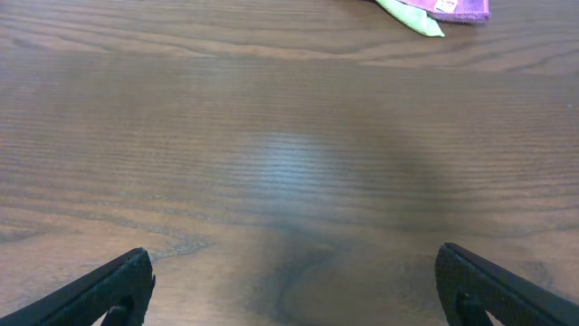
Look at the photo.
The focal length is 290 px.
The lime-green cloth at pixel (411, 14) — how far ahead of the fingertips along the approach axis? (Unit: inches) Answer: 10.7 in
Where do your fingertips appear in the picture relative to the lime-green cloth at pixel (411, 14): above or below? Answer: below
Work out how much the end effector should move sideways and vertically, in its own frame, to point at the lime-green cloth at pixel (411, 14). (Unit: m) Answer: 0.128 m right / 0.084 m up
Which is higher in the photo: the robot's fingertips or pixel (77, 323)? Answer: the robot's fingertips
